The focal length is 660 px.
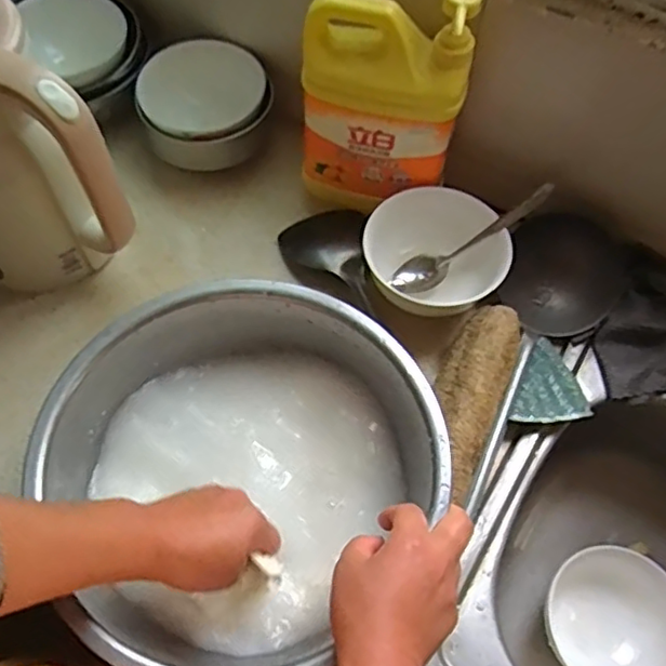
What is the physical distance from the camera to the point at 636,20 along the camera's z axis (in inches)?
20.62

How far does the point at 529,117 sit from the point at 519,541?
17.56 inches

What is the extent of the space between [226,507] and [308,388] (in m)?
0.15

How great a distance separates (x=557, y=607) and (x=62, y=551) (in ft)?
1.57

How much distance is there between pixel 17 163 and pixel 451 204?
0.39 m

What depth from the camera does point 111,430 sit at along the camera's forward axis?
0.55 meters

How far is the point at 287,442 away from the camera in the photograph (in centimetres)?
56.2

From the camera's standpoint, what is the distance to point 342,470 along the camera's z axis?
549 mm

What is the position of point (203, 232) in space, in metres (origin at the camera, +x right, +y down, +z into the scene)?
(-0.140, -0.108, 0.710)

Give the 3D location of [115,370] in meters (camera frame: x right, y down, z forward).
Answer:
(-0.177, 0.030, 0.528)

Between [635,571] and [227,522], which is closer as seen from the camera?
[227,522]

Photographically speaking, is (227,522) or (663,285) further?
(663,285)

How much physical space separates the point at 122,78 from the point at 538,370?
530 mm

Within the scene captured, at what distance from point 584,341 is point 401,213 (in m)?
0.22

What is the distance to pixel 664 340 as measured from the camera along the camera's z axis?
639mm

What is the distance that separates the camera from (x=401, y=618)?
1.294 ft

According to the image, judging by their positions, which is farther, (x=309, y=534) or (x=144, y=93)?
(x=144, y=93)

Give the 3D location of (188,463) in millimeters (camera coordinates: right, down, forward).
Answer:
(-123, 111, 550)

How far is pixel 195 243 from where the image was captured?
702 mm

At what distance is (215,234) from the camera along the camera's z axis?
709mm

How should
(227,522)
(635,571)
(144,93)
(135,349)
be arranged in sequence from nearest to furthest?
(227,522) → (135,349) → (635,571) → (144,93)

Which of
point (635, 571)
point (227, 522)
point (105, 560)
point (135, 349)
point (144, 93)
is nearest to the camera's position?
point (105, 560)

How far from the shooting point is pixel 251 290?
0.54 meters
